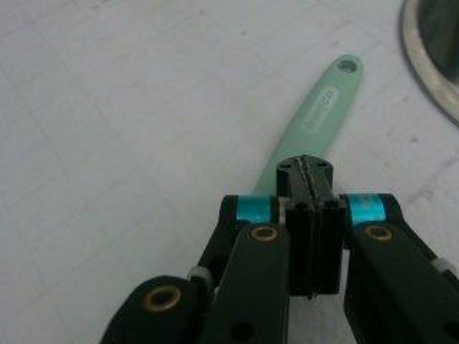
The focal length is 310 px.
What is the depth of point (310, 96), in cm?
12.9
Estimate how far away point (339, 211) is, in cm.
7.5
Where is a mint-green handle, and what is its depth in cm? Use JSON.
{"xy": [319, 118], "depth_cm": 12.3}
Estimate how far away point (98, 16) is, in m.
0.165
